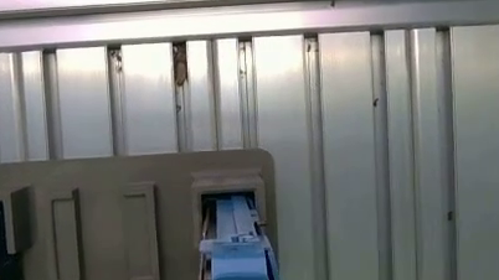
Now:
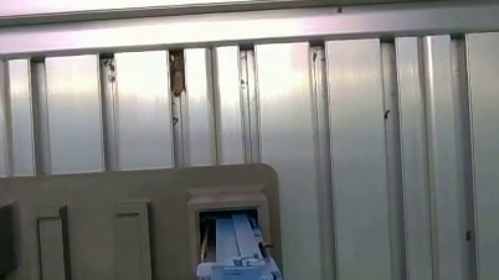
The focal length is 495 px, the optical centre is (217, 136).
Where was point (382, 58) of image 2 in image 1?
[372, 50]
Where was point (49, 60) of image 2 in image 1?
[59, 51]
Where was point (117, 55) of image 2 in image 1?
[123, 46]
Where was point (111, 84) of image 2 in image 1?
[118, 74]
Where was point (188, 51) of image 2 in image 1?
[190, 43]
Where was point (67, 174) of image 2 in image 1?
[78, 158]
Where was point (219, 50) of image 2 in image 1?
[219, 42]
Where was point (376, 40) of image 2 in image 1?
[366, 32]
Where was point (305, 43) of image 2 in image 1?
[300, 36]
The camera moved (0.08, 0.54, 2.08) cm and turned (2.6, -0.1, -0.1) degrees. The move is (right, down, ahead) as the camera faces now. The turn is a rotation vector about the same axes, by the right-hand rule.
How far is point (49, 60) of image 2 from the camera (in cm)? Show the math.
Match in image 1: (59, 51)
Lens distortion: small
With the camera's turn undone = (59, 51) rotated by (-2.6, 0.1, 0.1) degrees = (61, 74)
Disparity in y = 74 − 60 = 14 px
Pixels from centre = 74 − 136 = -62 px
Depth = (focal length × move down − pixels from centre × move ahead) ÷ disparity = (495 × 0.54 − (-62) × 2.08) ÷ 14 = (267.3 − (-128.96)) ÷ 14 = 396.26 ÷ 14 = 28.3 cm
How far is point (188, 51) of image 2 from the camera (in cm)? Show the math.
Match in image 1: (190, 43)
Lens distortion: small
With the camera's turn undone = (190, 43) rotated by (-2.6, 0.1, 0.1) degrees = (191, 66)
Disparity in y = 66 − 51 = 15 px
Pixels from centre = 66 − 136 = -70 px
Depth = (focal length × move down − pixels from centre × move ahead) ÷ disparity = (495 × 0.54 − (-70) × 2.08) ÷ 15 = (267.3 − (-145.6)) ÷ 15 = 412.9 ÷ 15 = 27.5 cm
